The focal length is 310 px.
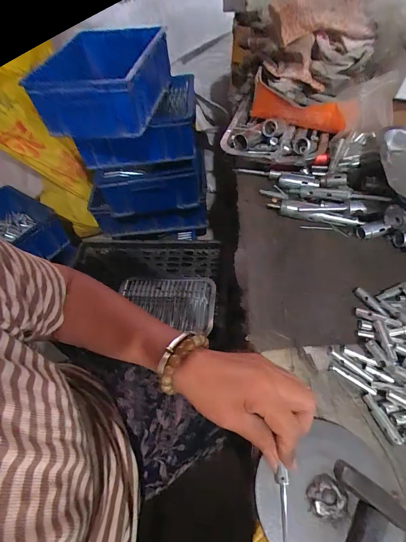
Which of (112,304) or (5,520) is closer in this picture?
(5,520)

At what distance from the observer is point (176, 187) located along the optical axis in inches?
36.16

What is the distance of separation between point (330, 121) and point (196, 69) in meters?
0.66

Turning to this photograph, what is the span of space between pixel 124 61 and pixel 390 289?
2.796 ft

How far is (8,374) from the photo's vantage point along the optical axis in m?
0.28

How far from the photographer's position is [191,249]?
36.70 inches

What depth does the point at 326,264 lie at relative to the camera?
0.47 meters

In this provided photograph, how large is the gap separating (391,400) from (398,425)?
0.083 ft

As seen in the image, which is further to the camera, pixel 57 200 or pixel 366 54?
pixel 57 200

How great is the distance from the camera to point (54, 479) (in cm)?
27.2

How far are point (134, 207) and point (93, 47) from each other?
444 mm

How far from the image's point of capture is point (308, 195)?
1.734 feet

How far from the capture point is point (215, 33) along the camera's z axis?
89.5 centimetres

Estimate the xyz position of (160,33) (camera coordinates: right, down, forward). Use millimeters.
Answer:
(-102, -578, 756)

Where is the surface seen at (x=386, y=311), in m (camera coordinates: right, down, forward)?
(0.233, 0.052, 0.394)

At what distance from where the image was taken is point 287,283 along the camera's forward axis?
456mm

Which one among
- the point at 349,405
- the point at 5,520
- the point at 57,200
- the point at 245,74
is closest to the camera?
the point at 5,520

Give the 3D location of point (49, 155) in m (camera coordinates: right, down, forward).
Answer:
(-0.554, -0.416, 1.118)

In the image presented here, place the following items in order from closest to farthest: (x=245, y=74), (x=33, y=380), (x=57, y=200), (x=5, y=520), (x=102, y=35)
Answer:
(x=5, y=520) → (x=33, y=380) → (x=245, y=74) → (x=102, y=35) → (x=57, y=200)

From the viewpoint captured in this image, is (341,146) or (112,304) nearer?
(112,304)

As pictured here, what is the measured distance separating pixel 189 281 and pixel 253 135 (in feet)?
1.34

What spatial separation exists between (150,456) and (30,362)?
268 millimetres

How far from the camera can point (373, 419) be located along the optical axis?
12.95 inches
